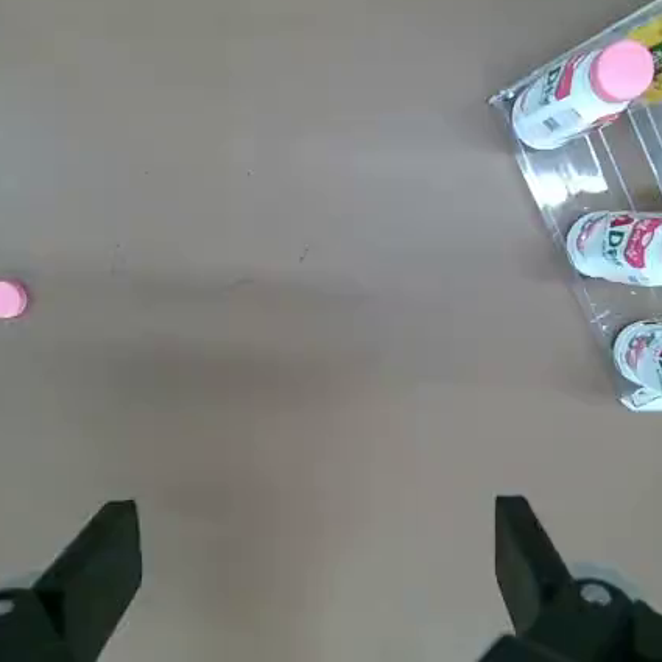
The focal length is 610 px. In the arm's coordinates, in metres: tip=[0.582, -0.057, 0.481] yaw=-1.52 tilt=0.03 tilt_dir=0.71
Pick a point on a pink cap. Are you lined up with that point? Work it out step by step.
Pink cap: at (622, 73)
Going straight down, the gripper lands at: (356, 301)
Error right in the picture: about 0.183 m
Error up in the picture: about 0.174 m
Picture right, in the arm's axes = (cos(yaw), sin(yaw)) = (cos(-1.52), sin(-1.52)) = (0.051, -0.999)
Picture up, in the arm's axes = (-sin(yaw), cos(yaw)) = (0.999, 0.051)
Move = error right * picture right + error up * picture up = 0.183 * (0.051, -0.999) + 0.174 * (0.999, 0.051) = (0.183, -0.174) m
New position = tip + move = (0.582, -0.057) + (0.183, -0.174) = (0.765, -0.231) m
Length of the move = sqrt(0.183^2 + (-0.174)^2) = 0.253 m
Lined up (within 0.02 m)? 0.253 >= 0.02, so no
